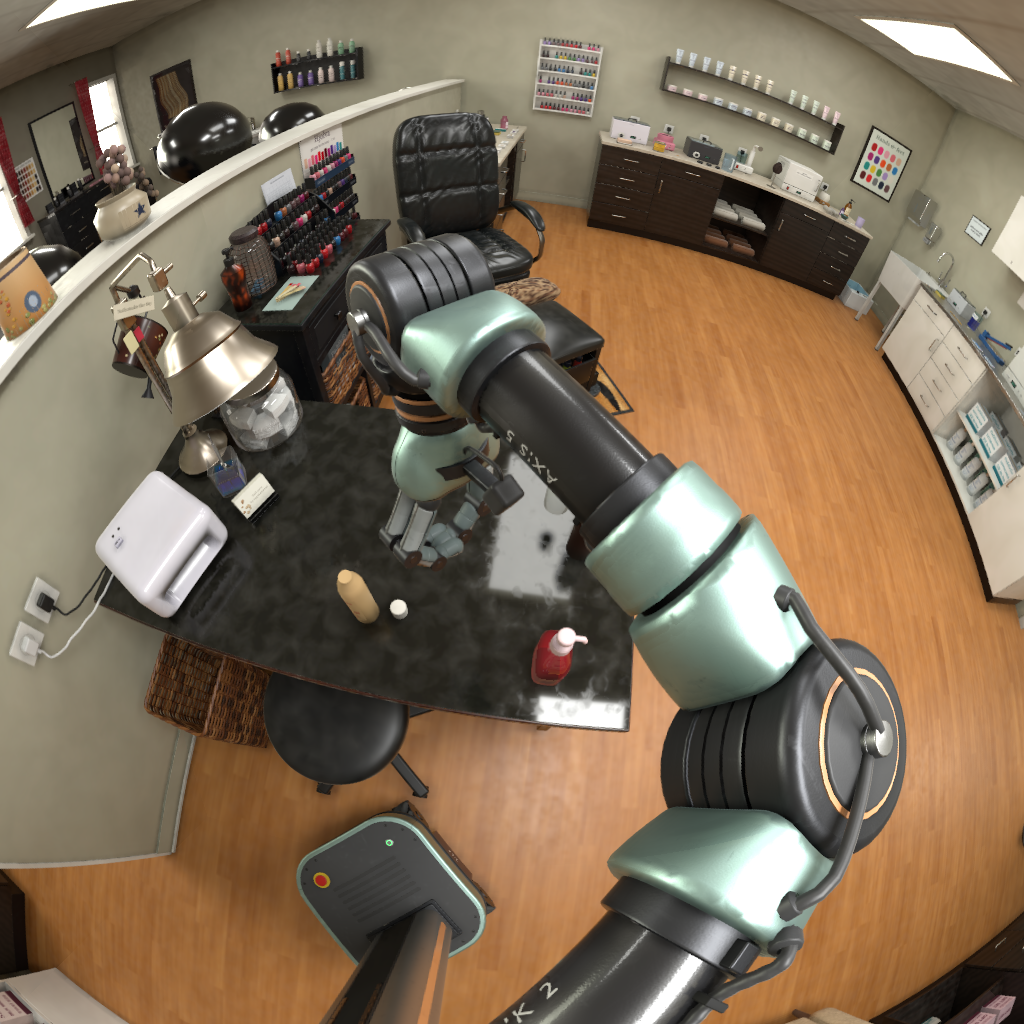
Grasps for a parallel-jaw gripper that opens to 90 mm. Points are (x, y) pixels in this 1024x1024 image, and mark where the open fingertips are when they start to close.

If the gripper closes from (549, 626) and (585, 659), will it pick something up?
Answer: Yes

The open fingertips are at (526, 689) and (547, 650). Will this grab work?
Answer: No

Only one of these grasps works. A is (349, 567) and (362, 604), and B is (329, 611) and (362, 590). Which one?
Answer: A

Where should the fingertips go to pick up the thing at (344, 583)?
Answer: [[335, 598], [368, 577]]

